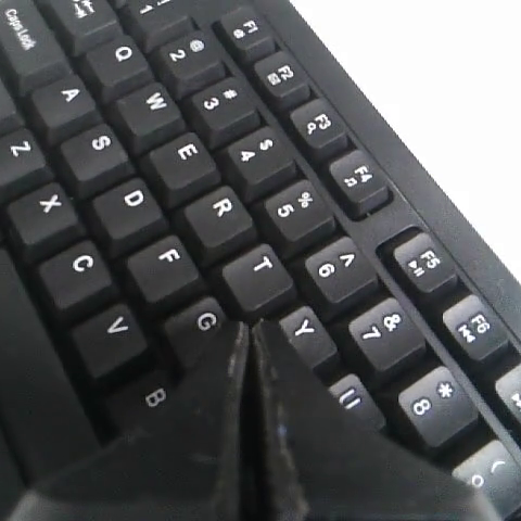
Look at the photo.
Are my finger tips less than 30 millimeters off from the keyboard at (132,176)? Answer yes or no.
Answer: No.
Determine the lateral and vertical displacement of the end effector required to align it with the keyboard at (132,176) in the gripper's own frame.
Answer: Left: 31 millimeters; up: 39 millimeters.
